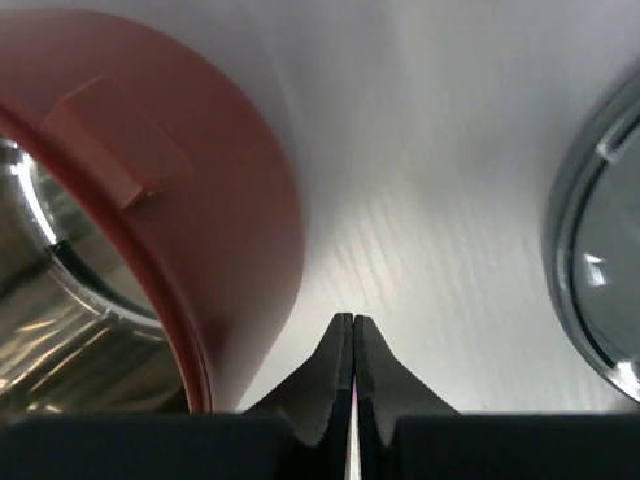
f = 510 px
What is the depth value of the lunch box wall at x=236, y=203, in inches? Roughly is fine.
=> 5 in.
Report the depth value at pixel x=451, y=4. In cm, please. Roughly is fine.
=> 15 cm.
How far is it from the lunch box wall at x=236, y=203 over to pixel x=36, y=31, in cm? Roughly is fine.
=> 6 cm.
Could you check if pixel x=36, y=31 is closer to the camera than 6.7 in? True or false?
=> True.
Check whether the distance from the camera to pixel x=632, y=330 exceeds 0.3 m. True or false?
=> False.
